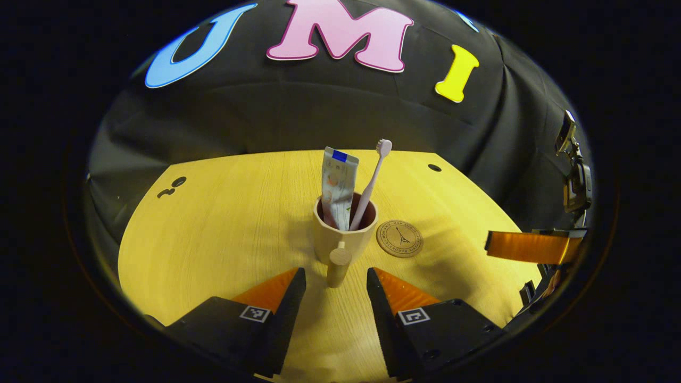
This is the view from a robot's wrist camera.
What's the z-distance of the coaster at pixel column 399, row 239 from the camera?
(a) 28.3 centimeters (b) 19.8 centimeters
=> (a) 28.3 centimeters
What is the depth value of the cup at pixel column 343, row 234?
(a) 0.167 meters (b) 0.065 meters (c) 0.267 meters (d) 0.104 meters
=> (a) 0.167 meters
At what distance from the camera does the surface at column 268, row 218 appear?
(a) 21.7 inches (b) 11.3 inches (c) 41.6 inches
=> (b) 11.3 inches
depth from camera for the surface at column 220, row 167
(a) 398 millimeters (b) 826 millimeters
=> (a) 398 millimeters
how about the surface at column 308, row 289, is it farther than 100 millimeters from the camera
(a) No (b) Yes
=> (b) Yes
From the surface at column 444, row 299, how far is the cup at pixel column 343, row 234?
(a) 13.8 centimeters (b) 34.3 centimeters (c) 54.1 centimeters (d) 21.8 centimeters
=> (d) 21.8 centimeters
